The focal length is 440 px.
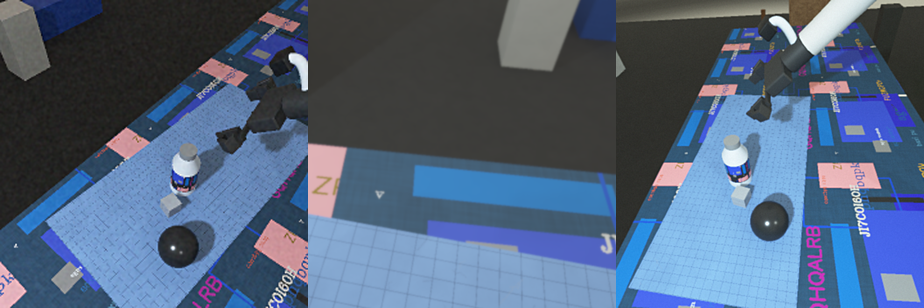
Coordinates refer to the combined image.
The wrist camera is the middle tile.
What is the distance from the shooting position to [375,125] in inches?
64.96

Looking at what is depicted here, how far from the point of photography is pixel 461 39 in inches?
85.12

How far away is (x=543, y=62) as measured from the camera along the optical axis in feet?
6.711

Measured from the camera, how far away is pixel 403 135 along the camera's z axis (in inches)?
64.51

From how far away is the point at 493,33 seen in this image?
2.243 meters

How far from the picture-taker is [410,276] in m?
0.284

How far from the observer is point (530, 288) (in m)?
0.296
